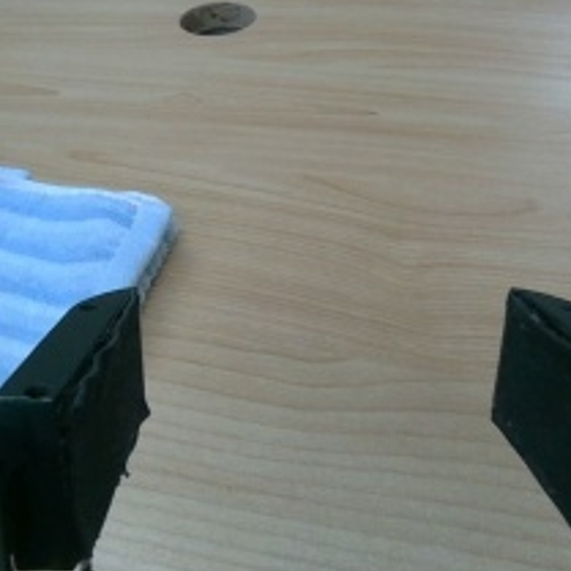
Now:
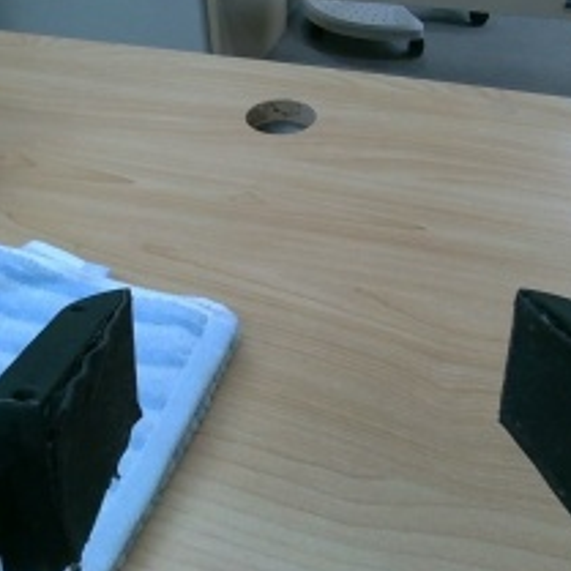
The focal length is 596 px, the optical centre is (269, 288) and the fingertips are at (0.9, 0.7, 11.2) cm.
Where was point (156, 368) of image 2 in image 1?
[79, 263]
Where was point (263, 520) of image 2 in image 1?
[210, 414]
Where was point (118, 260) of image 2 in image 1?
[42, 168]
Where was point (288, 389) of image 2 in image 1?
[233, 280]
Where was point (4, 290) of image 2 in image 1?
out of view
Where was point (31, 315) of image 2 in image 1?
out of view
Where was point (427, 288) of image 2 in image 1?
[382, 169]
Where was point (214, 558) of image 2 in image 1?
[157, 458]
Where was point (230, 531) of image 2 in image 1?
[174, 429]
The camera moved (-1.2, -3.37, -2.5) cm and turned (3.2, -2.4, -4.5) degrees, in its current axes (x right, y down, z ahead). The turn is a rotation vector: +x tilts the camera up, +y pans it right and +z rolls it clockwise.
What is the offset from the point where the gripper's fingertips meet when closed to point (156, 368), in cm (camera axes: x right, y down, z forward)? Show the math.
Same point in image 1: (79, 263)
Lens distortion: small
Without the rotation = (79, 263) rotated by (-3.2, 2.4, 4.5) degrees = (108, 283)
Disparity in y = 283 - 368 = -85 px
Pixels from centre = 283 - 288 = -5 px
Depth = (focal length * move down - pixels from centre * move ahead) / disparity = (596 * (-3.37) - (-5) * (-2.5)) / (-85) = (-2008.52 - 12.5) / (-85) = -2021.02 / (-85) = 23.8 cm
Right of the camera = (x - centre x) * depth / focal length = (156 - 269) * 23.8 / 596 = -4.5 cm
Down from the camera = (y - centre y) * depth / focal length = (368 - 288) * 23.8 / 596 = 3.2 cm
Offset = (right, down, depth) - fingertips = (-4.5, 3.2, 23.8) - (0.9, 0.7, 11.2) = (-5.4, 2.5, 12.6) cm
Would closing now pinch that exact spot? no
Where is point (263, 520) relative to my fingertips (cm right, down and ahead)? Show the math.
Same point in image 1: (210, 414)
Lens distortion: small
Without the rotation = (210, 414) rotated by (-3.2, 2.4, 4.5) degrees = (223, 445)
Disparity in y = 445 - 520 = -75 px
Pixels from centre = 445 - 288 = 157 px
Depth = (focal length * move down - pixels from centre * move ahead) / disparity = (596 * (-3.37) - 157 * (-2.5)) / (-75) = (-2008.52 - (-392.5)) / (-75) = -1616.02 / (-75) = 21.5 cm
Right of the camera = (x - centre x) * depth / focal length = (263 - 269) * 21.5 / 596 = -0.2 cm
Down from the camera = (y - centre y) * depth / focal length = (520 - 288) * 21.5 / 596 = 8.4 cm
Offset = (right, down, depth) - fingertips = (-0.2, 8.4, 21.5) - (0.9, 0.7, 11.2) = (-1.1, 7.7, 10.3) cm
Would closing now pinch that exact spot? no
